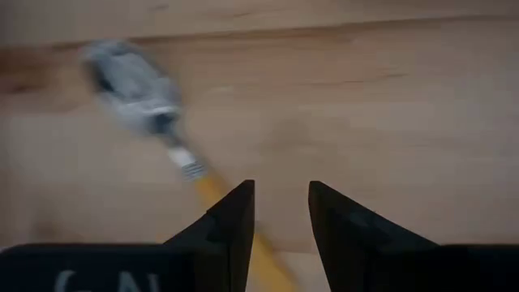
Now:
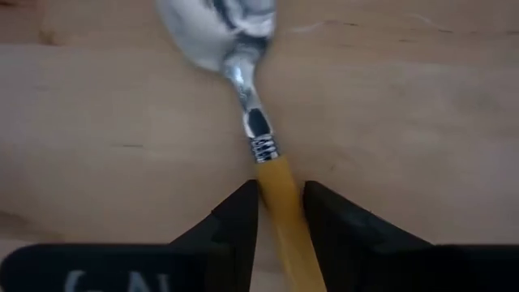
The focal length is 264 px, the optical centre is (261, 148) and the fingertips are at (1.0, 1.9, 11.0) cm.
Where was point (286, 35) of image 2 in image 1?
[198, 98]
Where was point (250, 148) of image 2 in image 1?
[182, 173]
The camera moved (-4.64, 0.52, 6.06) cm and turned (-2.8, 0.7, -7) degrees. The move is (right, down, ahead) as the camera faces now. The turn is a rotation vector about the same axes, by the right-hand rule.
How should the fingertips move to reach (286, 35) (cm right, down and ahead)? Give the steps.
In image 1: (198, 98)
Lens distortion: small
With the camera's turn undone = (198, 98) rotated by (2.8, -0.7, 7) degrees = (201, 77)
Disparity in x = 201 − 286 = -85 px
Pixels from centre = 201 − 261 = -60 px
Depth = (focal length × move right − pixels from centre × move ahead) ÷ disparity = (264 × (-4.64) − (-60) × 6.06) ÷ (-85) = (-1224.96 − (-363.6)) ÷ (-85) = -861.36 ÷ (-85) = 10.1 cm
Right of the camera = (x − centre x) × depth ÷ focal length = (286 − 261) × 10.1 ÷ 264 = 1.0 cm
Down from the camera = (y − centre y) × depth ÷ focal length = (35 − 148) × 10.1 ÷ 264 = -4.3 cm
Offset = (right, down, depth) − fingertips = (1.0, -4.3, 10.1) − (1.0, 1.9, 11.0) = (0.0, -6.2, -0.9) cm
Between the fingers? no
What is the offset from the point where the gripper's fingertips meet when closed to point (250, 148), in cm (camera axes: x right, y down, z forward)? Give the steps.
In image 1: (182, 173)
Lens distortion: small
With the camera's turn undone = (182, 173) rotated by (2.8, -0.7, 7) degrees = (177, 150)
Disparity in x = 177 − 250 = -73 px
Pixels from centre = 177 − 261 = -84 px
Depth = (focal length × move right − pixels from centre × move ahead) ÷ disparity = (264 × (-4.64) − (-84) × 6.06) ÷ (-73) = (-1224.96 − (-509.04)) ÷ (-73) = -715.92 ÷ (-73) = 9.8 cm
Right of the camera = (x − centre x) × depth ÷ focal length = (250 − 261) × 9.8 ÷ 264 = -0.4 cm
Down from the camera = (y − centre y) × depth ÷ focal length = (148 − 148) × 9.8 ÷ 264 = 0.0 cm
Offset = (right, down, depth) − fingertips = (-0.4, 0.0, 9.8) − (1.0, 1.9, 11.0) = (-1.4, -1.9, -1.2) cm
Between the fingers? no
